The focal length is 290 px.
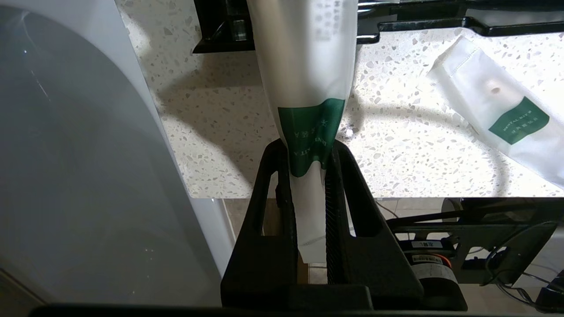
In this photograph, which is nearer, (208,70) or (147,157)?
(208,70)

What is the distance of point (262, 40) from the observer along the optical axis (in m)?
0.10

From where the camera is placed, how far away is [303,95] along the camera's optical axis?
104 millimetres

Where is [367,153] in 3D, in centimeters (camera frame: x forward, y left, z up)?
(22.9, -6.8, 0.7)

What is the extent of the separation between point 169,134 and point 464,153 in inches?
9.20

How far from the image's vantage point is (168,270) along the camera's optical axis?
4.925 feet

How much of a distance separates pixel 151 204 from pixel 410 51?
4.092 feet

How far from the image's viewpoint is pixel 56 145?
1004mm

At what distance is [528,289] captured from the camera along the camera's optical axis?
46.2 cm

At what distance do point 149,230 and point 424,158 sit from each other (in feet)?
4.46

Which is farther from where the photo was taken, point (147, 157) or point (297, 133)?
point (147, 157)

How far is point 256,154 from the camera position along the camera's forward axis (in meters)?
0.24

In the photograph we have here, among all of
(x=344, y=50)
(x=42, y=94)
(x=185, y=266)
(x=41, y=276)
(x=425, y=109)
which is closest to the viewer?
(x=344, y=50)

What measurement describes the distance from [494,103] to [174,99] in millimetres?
220

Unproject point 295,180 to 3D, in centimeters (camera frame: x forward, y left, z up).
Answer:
(12.1, -0.6, -0.8)

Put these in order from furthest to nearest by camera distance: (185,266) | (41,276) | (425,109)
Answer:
1. (185,266)
2. (41,276)
3. (425,109)

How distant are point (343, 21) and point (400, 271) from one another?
3.11 inches

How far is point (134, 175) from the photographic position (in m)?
1.11

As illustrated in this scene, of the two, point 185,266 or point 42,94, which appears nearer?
point 42,94

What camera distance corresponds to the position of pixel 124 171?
3.621ft

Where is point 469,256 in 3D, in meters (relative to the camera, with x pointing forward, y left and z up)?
(0.428, -0.280, -0.141)

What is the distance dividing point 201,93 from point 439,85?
0.535ft

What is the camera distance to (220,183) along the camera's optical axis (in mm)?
261
